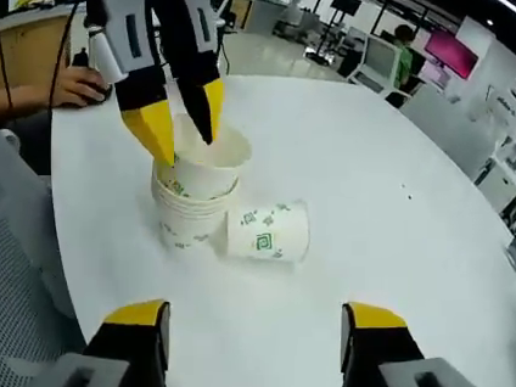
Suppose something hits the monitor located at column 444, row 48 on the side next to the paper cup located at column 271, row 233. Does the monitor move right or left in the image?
right
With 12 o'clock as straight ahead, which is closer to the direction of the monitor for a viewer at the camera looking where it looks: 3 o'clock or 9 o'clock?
3 o'clock
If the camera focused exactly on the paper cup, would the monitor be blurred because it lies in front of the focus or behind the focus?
behind the focus
